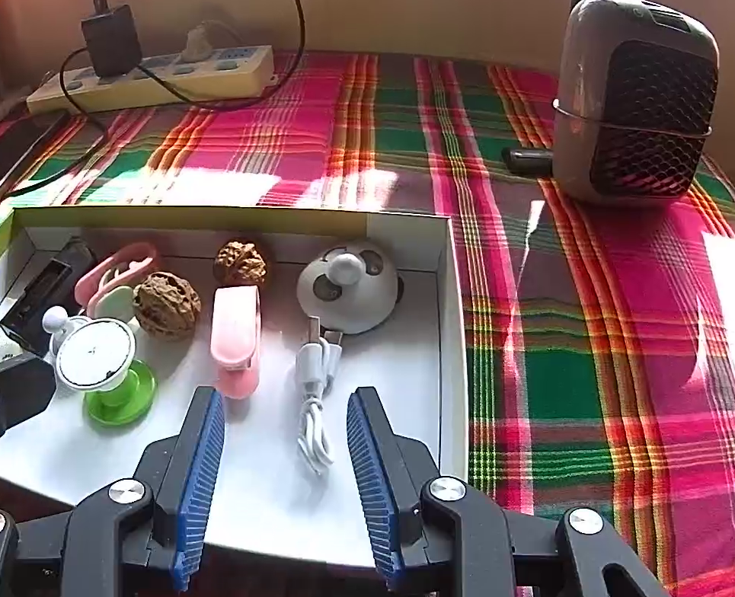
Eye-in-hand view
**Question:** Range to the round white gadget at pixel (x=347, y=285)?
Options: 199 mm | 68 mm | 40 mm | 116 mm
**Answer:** 199 mm

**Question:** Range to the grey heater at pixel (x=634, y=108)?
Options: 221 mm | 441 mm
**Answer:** 221 mm

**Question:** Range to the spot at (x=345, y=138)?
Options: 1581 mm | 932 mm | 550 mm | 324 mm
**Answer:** 324 mm

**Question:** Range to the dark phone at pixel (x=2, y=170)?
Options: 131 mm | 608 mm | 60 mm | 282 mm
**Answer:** 282 mm

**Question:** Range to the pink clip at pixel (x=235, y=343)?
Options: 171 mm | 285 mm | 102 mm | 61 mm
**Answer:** 171 mm

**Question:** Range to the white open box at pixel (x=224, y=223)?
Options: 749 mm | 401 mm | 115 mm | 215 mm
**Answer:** 215 mm

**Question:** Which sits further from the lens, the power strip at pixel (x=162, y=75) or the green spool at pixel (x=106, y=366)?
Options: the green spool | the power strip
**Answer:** the power strip

